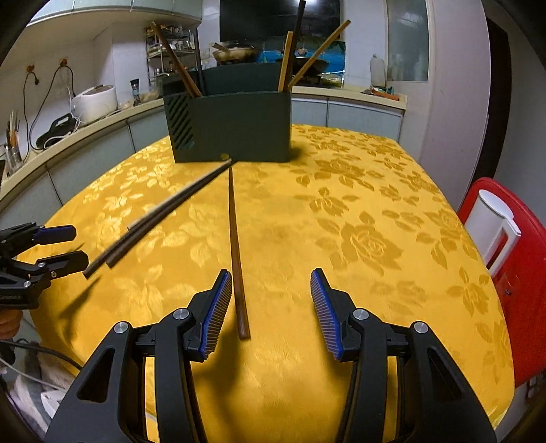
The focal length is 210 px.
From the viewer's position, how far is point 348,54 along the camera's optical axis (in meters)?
1.04

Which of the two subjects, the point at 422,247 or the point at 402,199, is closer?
the point at 422,247

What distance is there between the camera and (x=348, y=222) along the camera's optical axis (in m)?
0.21

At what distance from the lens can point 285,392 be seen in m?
0.09

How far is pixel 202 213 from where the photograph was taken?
0.728ft

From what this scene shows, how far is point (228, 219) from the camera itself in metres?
0.21

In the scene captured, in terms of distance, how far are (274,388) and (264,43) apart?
5.783 ft

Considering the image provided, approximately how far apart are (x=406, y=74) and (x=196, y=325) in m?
1.25

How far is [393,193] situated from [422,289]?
6.20 inches

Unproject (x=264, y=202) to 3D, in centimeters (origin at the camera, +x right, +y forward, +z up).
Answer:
(-0.7, 23.7, 2.4)

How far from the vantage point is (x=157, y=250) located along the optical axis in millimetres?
177

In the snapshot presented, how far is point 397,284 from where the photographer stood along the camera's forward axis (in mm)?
143

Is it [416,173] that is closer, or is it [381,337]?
[381,337]

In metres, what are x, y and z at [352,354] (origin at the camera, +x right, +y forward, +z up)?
(0.030, 0.063, -0.049)

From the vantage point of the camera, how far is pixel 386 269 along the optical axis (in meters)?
0.16

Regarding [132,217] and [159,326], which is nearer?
[159,326]

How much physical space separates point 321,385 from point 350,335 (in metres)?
0.05
